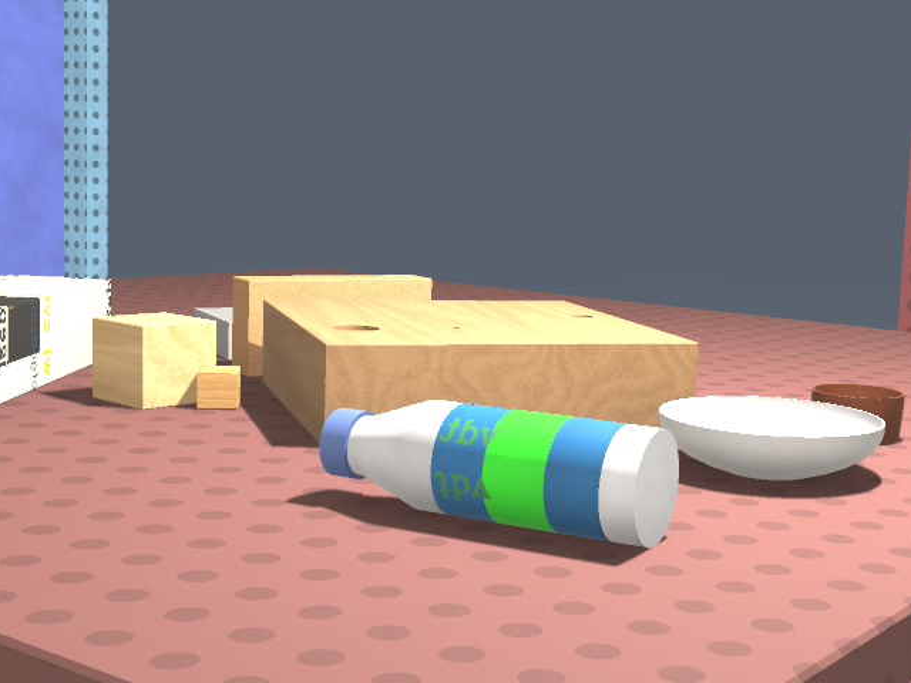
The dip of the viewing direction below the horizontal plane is 7 degrees.
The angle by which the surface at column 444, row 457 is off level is 77 degrees.
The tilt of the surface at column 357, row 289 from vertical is 0 degrees.
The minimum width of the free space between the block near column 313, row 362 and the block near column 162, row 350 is 1.5 inches.
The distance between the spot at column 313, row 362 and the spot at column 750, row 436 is 9.4 inches.
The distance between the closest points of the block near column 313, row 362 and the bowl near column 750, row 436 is 1.2 inches.
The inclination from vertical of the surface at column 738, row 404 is 11 degrees.
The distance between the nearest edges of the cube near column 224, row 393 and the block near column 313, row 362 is 1.0 inches.
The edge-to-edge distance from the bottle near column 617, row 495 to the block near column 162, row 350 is 8.7 inches.
